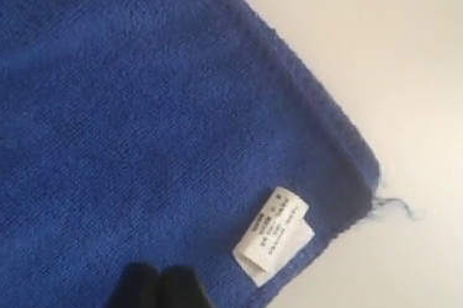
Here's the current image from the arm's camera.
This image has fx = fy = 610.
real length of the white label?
About 3.0 centimetres.
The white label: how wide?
About 1.9 centimetres.
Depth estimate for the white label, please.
About 19.8 centimetres.
